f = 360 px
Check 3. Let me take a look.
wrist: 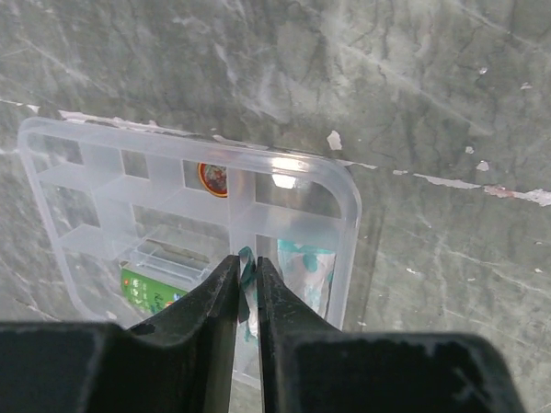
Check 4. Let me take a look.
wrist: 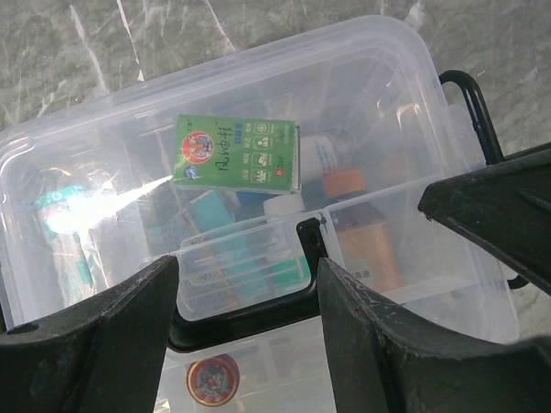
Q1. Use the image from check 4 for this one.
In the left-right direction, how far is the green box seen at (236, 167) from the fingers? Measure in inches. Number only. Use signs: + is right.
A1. -0.5

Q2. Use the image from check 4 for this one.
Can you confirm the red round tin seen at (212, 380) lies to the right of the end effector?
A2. no

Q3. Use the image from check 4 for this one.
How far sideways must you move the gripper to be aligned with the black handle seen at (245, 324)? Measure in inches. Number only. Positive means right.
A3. -0.3

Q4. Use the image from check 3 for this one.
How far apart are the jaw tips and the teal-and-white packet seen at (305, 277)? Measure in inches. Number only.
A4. 1.8

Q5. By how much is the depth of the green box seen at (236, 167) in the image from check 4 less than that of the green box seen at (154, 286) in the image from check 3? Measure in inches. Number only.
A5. 2.6

